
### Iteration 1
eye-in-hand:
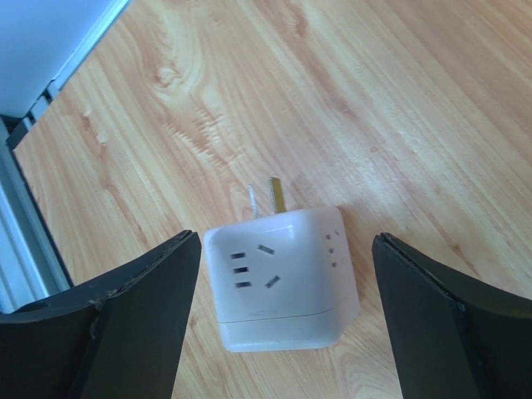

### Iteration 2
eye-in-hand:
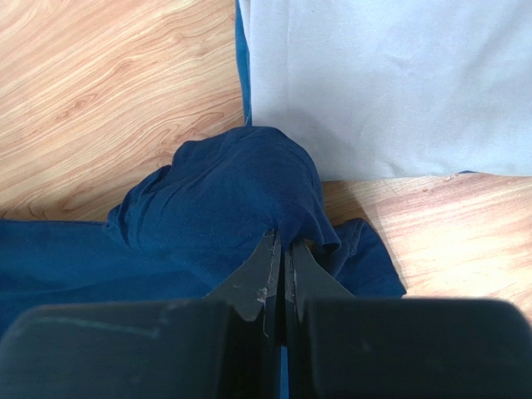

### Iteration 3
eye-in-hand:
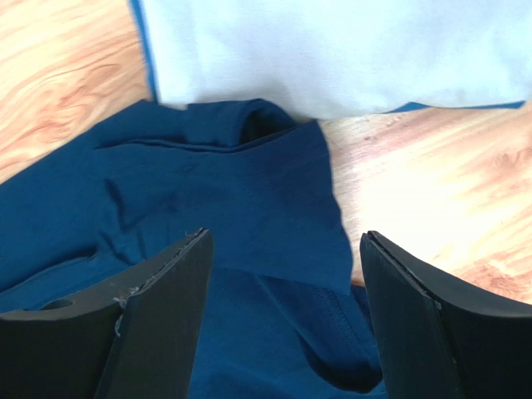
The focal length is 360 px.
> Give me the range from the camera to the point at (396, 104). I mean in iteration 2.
21.7 cm
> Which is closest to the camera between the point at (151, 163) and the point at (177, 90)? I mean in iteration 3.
the point at (177, 90)
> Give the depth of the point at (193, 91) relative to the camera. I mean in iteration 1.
24.0 cm
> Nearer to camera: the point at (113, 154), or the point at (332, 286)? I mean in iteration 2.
the point at (332, 286)
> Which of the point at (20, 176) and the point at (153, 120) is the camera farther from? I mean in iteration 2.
the point at (20, 176)
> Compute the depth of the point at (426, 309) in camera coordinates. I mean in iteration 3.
7.7 cm
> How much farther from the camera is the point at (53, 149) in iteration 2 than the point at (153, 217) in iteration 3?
11.1 cm
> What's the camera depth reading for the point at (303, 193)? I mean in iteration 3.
24.3 cm
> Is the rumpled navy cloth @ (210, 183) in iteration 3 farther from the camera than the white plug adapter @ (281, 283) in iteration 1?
yes
